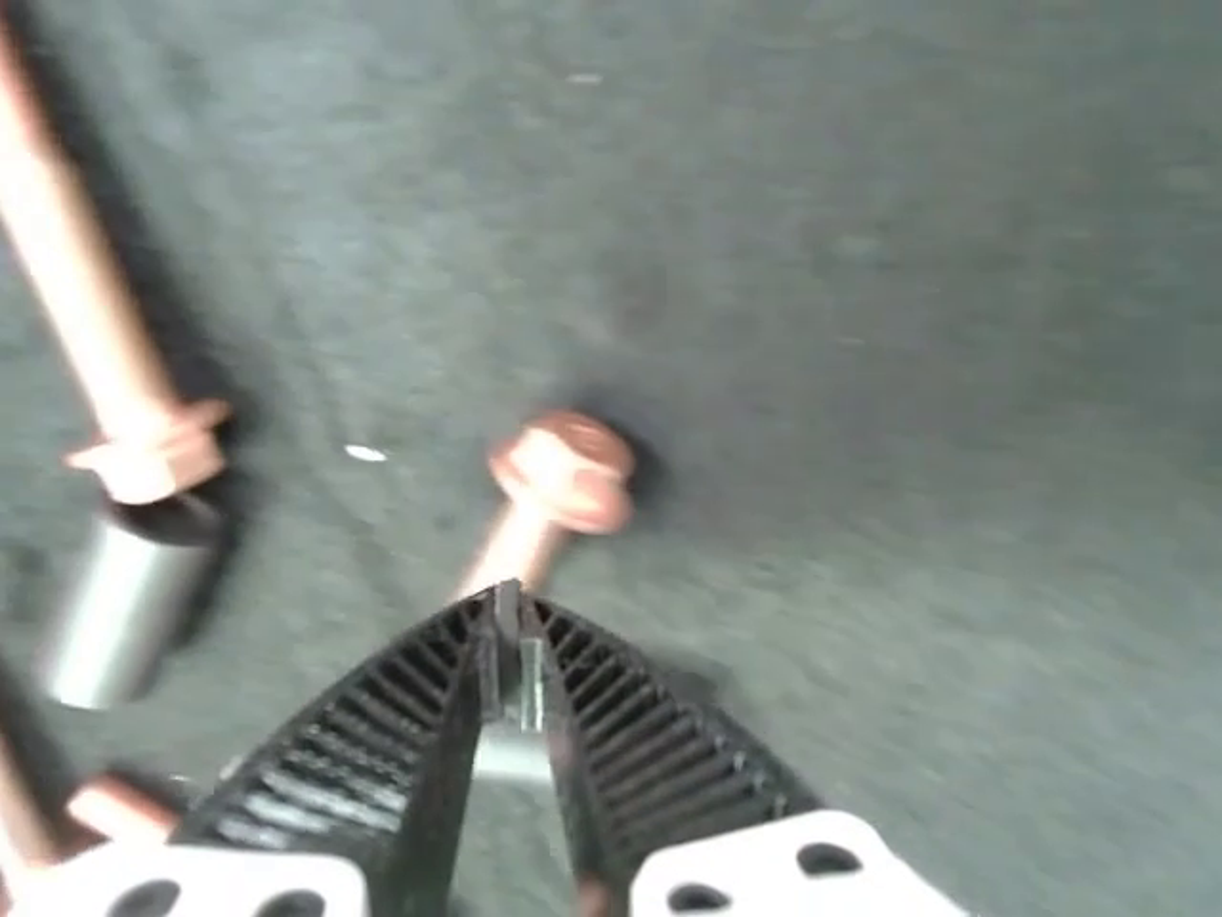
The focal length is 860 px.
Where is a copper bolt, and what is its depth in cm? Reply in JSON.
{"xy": [562, 476], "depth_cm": 13.2}
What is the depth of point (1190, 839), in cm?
16.7
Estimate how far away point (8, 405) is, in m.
0.139
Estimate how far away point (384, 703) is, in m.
0.099
